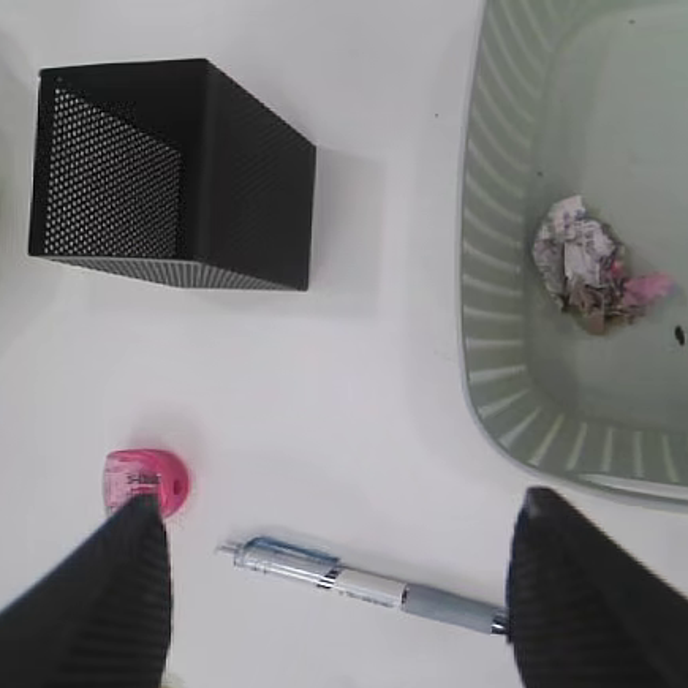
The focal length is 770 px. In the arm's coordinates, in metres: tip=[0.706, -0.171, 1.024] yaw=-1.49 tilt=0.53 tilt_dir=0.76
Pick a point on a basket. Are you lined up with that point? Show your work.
Basket: at (497, 381)
Spot straight below the gripper: (474, 417)
Offset right in the image ~ 0.003 m
Offset up in the image ~ 0.009 m
Image right, in the arm's axes = (cos(yaw), sin(yaw)) = (cos(-1.49), sin(-1.49)) = (0.081, -0.997)
Image up, in the arm's axes = (-sin(yaw), cos(yaw)) = (0.997, 0.081)
Move = offset right * image right + offset up * image up = 0.003 * (0.081, -0.997) + 0.009 * (0.997, 0.081) = (0.009, -0.002) m
Goal = tip + move = (0.706, -0.171) + (0.009, -0.002) = (0.715, -0.173) m
Length of the move = sqrt(0.009**2 + (-0.002)**2) = 0.009 m
Lined up (within 0.02 m)? 0.009 < 0.02, so yes
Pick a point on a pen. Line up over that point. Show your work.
Pen: at (370, 587)
Spot straight below the gripper: (474, 417)
Offset right in the image ~ -0.060 m
Offset up in the image ~ -0.088 m
Image right, in the arm's axes = (cos(yaw), sin(yaw)) = (cos(-1.49), sin(-1.49)) = (0.081, -0.997)
Image up, in the arm's axes = (-sin(yaw), cos(yaw)) = (0.997, 0.081)
Move = offset right * image right + offset up * image up = -0.060 * (0.081, -0.997) + (-0.088) * (0.997, 0.081) = (-0.093, 0.053) m
Goal = tip + move = (0.706, -0.171) + (-0.093, 0.053) = (0.613, -0.118) m
Length of the move = sqrt((-0.093)**2 + 0.053**2) = 0.107 m
Lined up before moving (within 0.02 m)? 0.107 >= 0.02, so no
